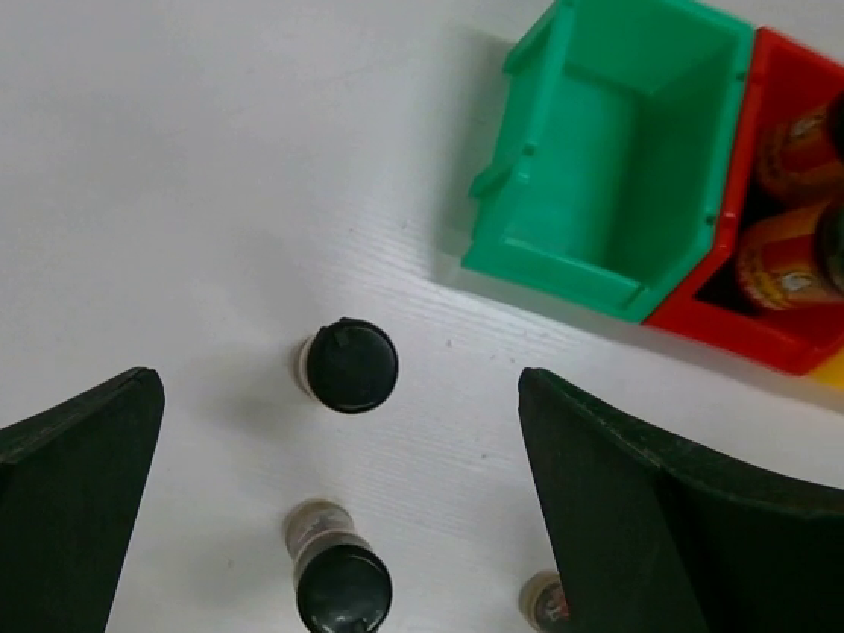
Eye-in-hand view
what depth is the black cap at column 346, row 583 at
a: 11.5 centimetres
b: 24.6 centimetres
b: 24.6 centimetres
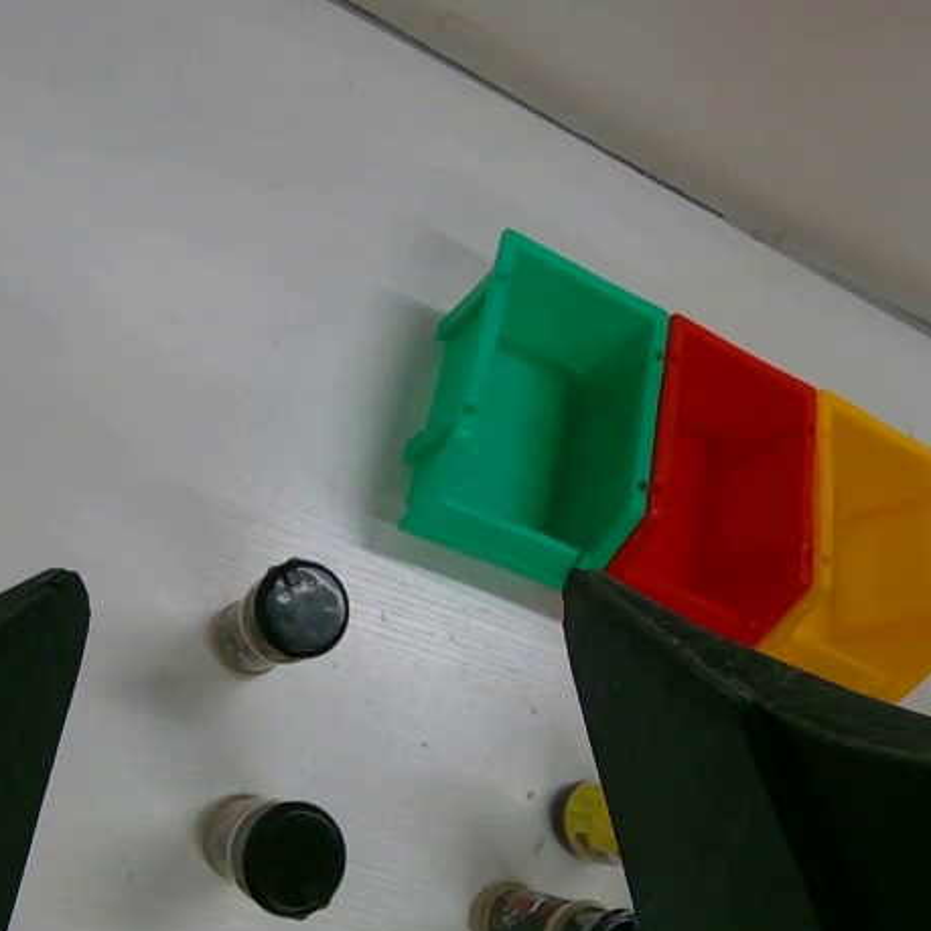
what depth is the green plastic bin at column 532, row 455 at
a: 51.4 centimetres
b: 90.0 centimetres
a: 51.4 centimetres
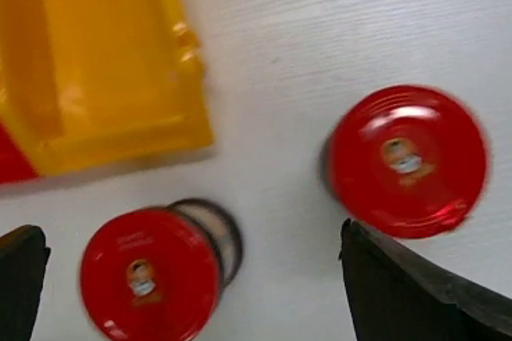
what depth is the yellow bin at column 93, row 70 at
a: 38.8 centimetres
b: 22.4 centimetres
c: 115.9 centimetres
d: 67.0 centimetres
a: 38.8 centimetres
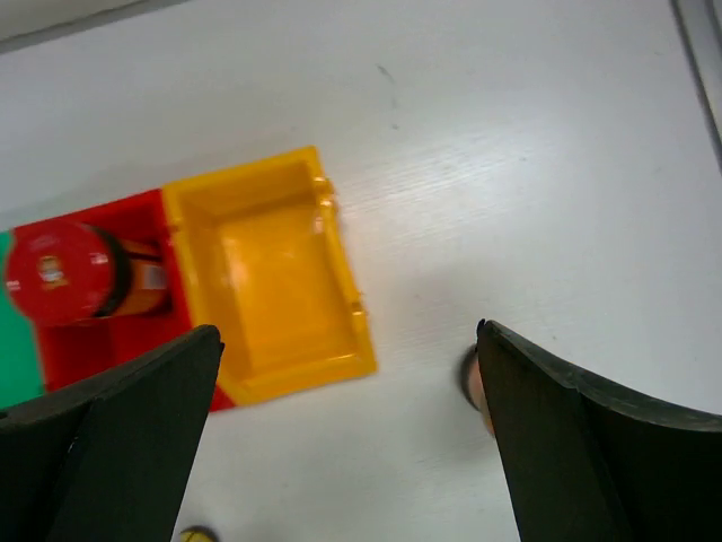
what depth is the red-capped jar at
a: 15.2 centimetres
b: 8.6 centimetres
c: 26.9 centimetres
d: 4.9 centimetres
c: 26.9 centimetres
